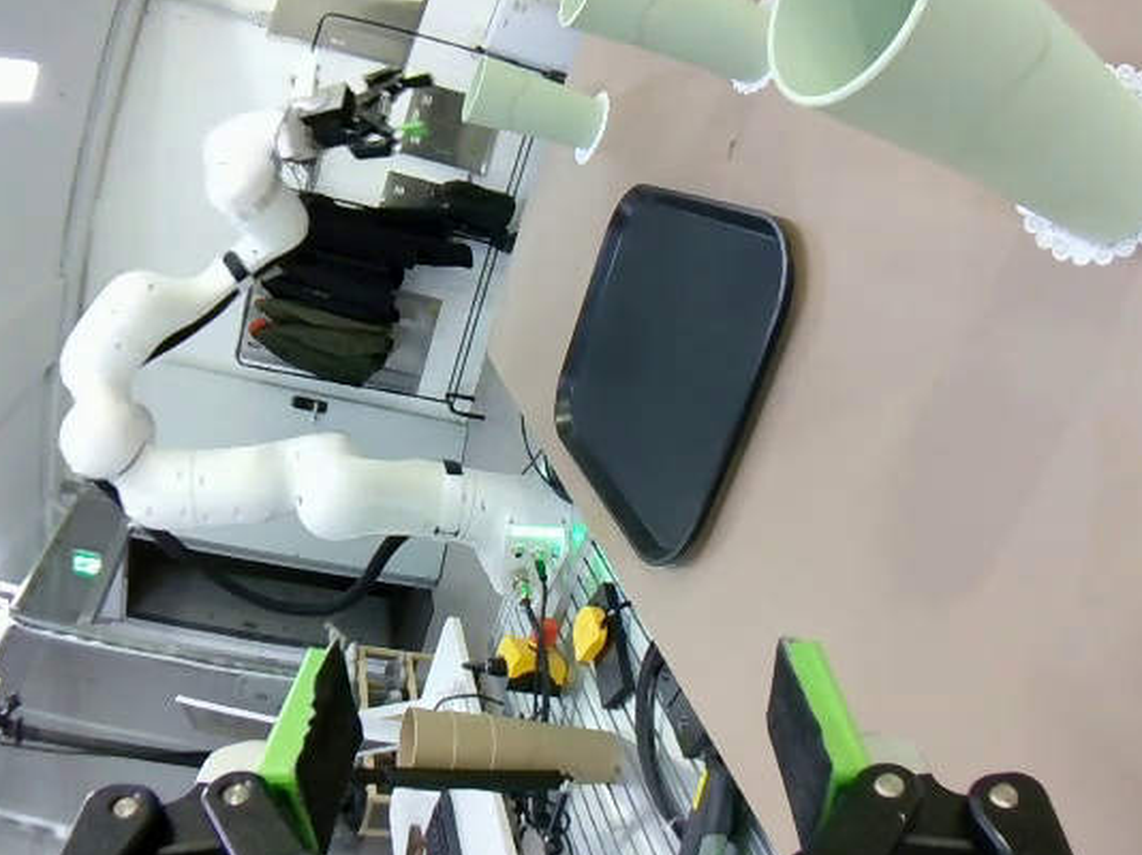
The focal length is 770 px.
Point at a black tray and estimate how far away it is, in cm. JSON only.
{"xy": [689, 293], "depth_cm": 60.1}
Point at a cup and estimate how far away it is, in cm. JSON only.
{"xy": [907, 30], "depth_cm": 17.3}
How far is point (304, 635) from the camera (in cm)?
536.4
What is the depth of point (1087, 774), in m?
0.224
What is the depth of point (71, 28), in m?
2.697
